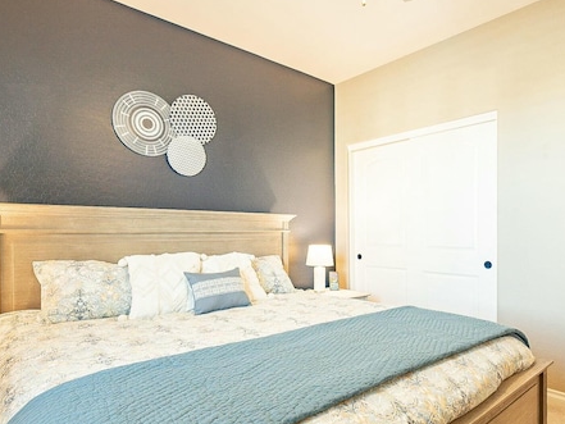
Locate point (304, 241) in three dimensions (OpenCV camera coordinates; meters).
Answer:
(0.24, 0.31, 3.92)

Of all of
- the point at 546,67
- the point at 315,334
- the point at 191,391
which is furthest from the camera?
the point at 546,67

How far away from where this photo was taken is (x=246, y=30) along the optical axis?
3200 millimetres

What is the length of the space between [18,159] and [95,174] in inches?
16.6

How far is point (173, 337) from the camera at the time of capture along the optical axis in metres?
1.76

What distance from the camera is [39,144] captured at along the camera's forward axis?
2.59 m

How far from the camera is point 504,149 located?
2790mm

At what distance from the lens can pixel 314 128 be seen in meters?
4.06

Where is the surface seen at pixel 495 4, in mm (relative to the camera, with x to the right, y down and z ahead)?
(1533, -1484, 2726)

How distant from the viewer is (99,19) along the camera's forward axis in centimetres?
285

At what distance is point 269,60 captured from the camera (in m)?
3.73

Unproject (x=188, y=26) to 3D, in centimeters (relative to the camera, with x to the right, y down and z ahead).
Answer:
(-72, -145, 320)

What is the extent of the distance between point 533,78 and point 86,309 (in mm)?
3270

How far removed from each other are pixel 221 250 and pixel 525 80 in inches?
104

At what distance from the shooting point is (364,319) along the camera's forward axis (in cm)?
194

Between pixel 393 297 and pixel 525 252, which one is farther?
pixel 393 297

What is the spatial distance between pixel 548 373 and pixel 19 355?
3.10 meters

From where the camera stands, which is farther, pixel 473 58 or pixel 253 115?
pixel 253 115

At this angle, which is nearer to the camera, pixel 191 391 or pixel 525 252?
pixel 191 391

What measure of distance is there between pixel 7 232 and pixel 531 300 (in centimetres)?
343

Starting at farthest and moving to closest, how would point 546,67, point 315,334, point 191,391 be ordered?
point 546,67, point 315,334, point 191,391

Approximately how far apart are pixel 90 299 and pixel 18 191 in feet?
2.84

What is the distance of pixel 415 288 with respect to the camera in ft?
11.1
